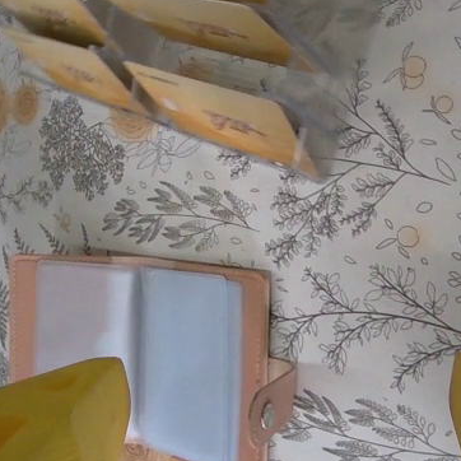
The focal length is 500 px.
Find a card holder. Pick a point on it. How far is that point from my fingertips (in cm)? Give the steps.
Where the fingertips would meet: at (290, 378), depth: about 9.3 cm
Card holder: at (168, 316), depth: about 25.8 cm
Ahead = object depth - fingertip depth = 25.8 - 9.3 = 16.5 cm
Right of the fingertips: about -6.1 cm
Down from the fingertips: about 3.0 cm
Straight-line distance = sqrt(ahead^2 + right^2 + down^2) = sqrt(16.5^2 + (-6.1)^2 + 3.0^2) = 17.8 cm
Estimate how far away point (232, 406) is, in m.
0.240
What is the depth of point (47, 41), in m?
0.237
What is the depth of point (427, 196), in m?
0.200
